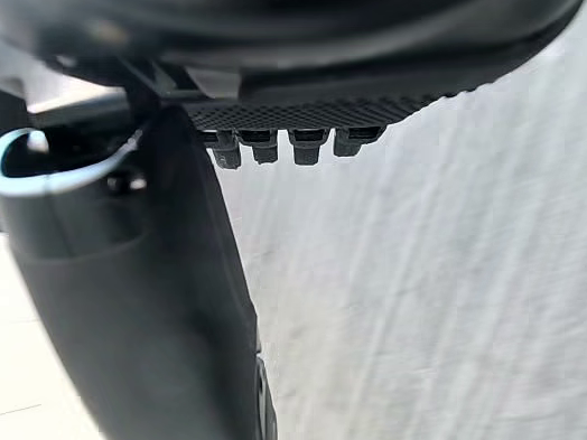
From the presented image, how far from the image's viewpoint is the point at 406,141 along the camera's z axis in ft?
2.31

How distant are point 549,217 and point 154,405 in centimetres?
64.5

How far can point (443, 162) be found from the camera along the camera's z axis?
0.65 metres

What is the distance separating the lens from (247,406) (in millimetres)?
72

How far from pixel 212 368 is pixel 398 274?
662 mm

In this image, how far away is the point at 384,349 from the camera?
683 millimetres

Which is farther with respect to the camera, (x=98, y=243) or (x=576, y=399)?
(x=576, y=399)

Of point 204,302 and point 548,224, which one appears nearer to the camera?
point 204,302

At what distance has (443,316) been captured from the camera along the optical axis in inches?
24.53

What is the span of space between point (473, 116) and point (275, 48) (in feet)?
2.25

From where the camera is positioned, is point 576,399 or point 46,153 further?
point 576,399

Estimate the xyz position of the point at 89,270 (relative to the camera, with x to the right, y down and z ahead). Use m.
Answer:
(-0.030, 0.007, 0.049)

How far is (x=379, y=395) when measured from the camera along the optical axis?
679 mm

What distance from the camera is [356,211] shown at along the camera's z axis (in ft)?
2.48

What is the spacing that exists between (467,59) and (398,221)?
666 mm

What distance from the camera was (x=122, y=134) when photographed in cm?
5.3

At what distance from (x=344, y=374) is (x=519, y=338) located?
341 millimetres

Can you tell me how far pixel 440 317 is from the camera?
62.4 centimetres

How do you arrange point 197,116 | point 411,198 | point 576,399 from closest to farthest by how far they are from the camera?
1. point 197,116
2. point 576,399
3. point 411,198

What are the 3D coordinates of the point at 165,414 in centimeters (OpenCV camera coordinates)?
(-2.3, 3.5, 6.1)

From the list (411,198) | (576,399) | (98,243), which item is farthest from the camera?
(411,198)

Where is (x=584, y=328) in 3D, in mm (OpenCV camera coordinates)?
(423, 158, 502)

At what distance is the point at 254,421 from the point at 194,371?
0.03 metres
